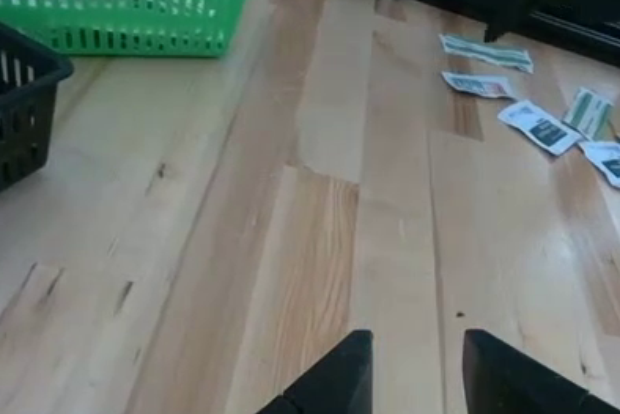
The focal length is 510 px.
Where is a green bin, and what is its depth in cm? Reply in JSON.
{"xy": [117, 18], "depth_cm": 28.7}
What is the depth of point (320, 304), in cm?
23.5
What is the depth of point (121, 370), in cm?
18.9
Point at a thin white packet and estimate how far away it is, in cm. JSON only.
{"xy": [488, 87], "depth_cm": 42.5}
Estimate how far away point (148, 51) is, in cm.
31.1
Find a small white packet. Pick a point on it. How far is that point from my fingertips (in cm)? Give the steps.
Where the fingertips would meet: pixel (422, 357), depth ≈ 11.0 cm
Small white packet: pixel (523, 115), depth ≈ 41.0 cm
Forward = object depth - fingertip depth = 41.0 - 11.0 = 30.0 cm
Right of the fingertips ≈ 11.0 cm
Down from the fingertips ≈ -14.2 cm
Straight-line distance = √(forward² + right² + down²) = √(30.0² + 11.0² + (-14.2)²) = 35.0 cm
